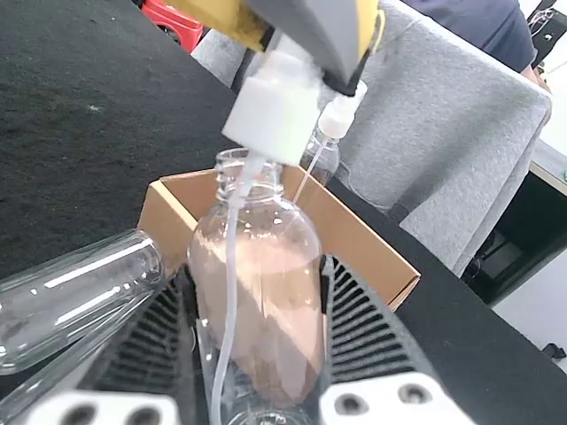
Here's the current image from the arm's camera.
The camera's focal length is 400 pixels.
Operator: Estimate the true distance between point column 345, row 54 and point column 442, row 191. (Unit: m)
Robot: 0.528m
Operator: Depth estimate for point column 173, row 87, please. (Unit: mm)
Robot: 484mm
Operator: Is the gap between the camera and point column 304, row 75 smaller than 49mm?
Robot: nope
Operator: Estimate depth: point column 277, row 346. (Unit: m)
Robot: 0.113m
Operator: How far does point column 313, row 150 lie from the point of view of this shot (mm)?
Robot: 318mm
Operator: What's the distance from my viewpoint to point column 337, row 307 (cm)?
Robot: 10.5cm
